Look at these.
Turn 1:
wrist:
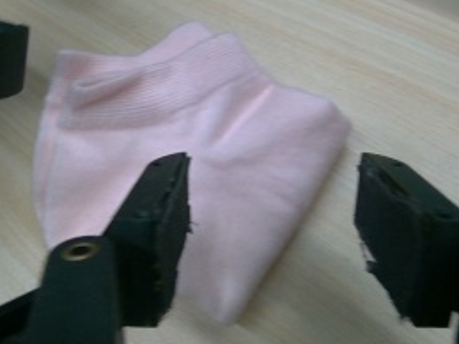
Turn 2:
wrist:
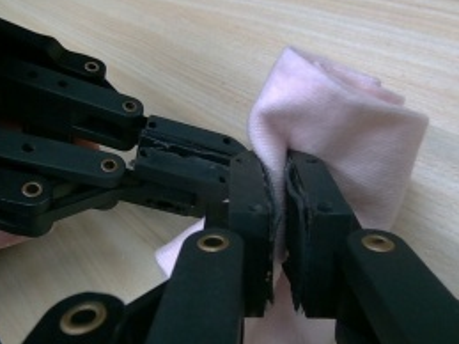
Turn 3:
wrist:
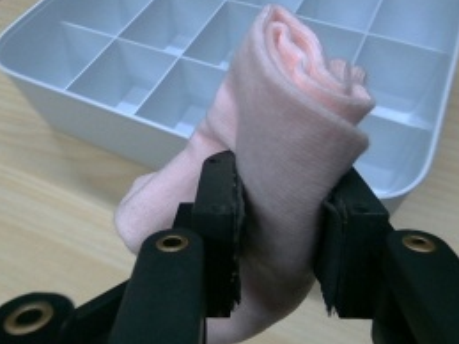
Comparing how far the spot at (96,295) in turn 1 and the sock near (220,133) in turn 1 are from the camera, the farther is the sock near (220,133) in turn 1.
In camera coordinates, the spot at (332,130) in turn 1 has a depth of 5.5 inches.
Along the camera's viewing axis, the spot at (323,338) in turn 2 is 3.9 inches out.
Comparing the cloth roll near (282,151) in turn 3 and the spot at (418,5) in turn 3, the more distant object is the spot at (418,5) in turn 3.
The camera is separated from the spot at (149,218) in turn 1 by 2.6 inches.
